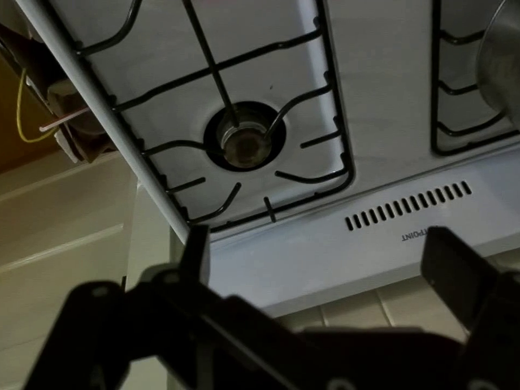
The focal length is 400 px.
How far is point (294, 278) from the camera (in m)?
0.506
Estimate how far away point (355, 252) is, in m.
0.503
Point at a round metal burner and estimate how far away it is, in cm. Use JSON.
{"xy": [252, 149], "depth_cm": 45.8}
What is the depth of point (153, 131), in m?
0.432
